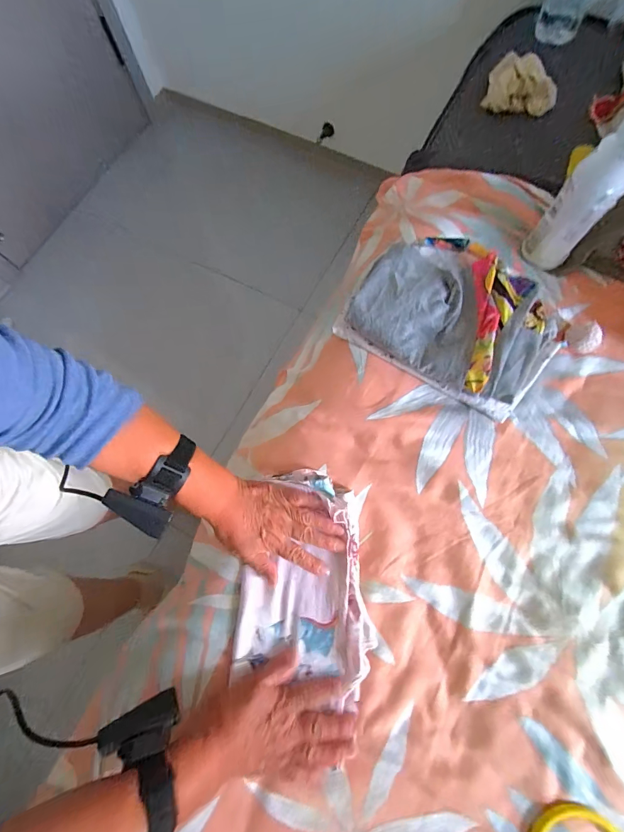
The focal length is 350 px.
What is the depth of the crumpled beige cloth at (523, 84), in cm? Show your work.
Edges: (481, 100), (556, 100)
Real span ~ 14.0 cm
Apparent span = 556 - 481 = 75 px
Distance = focal length * real span / apparent span = 350 * 14.0 / 75 = 65.3 cm
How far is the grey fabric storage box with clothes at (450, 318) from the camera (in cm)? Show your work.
Edges: (370, 269), (547, 365)
Real span ~ 27.0 cm
Apparent span = sqrt((547 - 370)**2 + (365 - 269)**2) = 201 px
Distance = focal length * real span / apparent span = 350 * 27.0 / 201 = 47.0 cm
